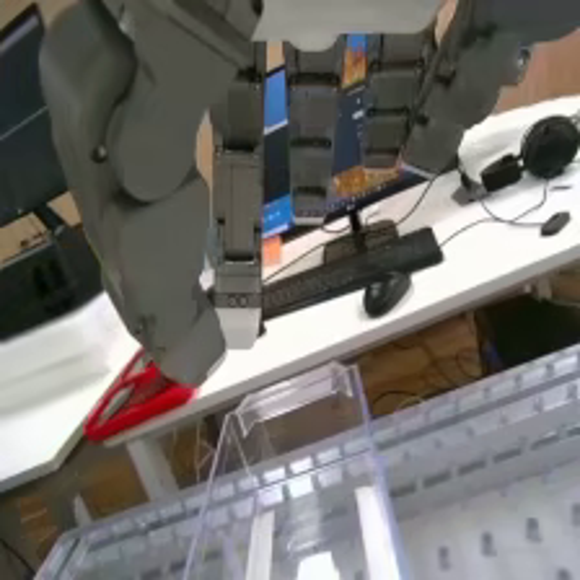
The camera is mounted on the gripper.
Of the point at <187, 407> and the point at <94, 503>, which has the smaller depth? Use a full sentence.
Between the point at <187, 407> and the point at <94, 503>, the one more in the foreground is the point at <187, 407>.
Of the point at <405, 247> and the point at <283, 187>, which has the smaller depth? Use a full sentence.
Between the point at <405, 247> and the point at <283, 187>, the one more in the foreground is the point at <405, 247>.
Of the point at <66, 438> and the point at <112, 537>, which has the smaller depth? Use a full sentence.
Between the point at <66, 438> and the point at <112, 537>, the one more in the foreground is the point at <112, 537>.
How far are the point at <112, 537> and the point at <187, 407> from each other, in centimetres? A rough figure will do. Use a full sentence.
Measured in 3D, the distance from the point at <112, 537> to the point at <187, 407> is 31 cm.
Tell me if the point at <205, 135> is beyond 100 cm from the camera. Reply YES or NO.
YES
